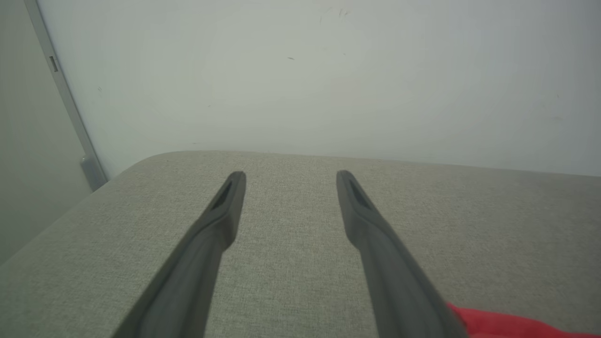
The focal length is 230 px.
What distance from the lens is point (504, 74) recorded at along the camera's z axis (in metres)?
0.492

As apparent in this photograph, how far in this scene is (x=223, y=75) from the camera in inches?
21.68

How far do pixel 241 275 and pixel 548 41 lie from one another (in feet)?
2.379

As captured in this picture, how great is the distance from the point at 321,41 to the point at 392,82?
18.4 centimetres

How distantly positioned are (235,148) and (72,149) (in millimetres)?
472

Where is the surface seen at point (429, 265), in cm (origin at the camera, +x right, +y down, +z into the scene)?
(13.0, 10.4, 22.7)

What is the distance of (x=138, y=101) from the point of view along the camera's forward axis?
60.4 centimetres

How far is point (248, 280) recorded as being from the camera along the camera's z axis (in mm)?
212

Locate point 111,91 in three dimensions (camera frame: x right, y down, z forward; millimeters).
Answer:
(-499, -185, 598)

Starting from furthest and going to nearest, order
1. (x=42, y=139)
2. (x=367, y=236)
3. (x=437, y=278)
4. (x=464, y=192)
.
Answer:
(x=42, y=139), (x=464, y=192), (x=437, y=278), (x=367, y=236)

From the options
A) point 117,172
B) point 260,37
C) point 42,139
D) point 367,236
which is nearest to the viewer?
point 367,236

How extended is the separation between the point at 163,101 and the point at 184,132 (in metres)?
0.095

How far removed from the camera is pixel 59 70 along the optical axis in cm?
56.8

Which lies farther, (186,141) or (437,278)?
(186,141)

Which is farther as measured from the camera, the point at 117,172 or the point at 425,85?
the point at 117,172

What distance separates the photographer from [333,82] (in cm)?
53.2

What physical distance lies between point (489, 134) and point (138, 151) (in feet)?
3.166

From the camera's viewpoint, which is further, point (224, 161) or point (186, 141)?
point (186, 141)

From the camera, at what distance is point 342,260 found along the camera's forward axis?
0.231 meters

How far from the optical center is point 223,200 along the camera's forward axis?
8.7 centimetres

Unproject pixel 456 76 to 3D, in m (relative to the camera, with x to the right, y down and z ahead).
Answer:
(0.349, -0.189, 0.505)

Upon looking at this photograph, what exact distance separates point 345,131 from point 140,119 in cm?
56.1

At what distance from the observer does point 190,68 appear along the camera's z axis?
1.801 feet
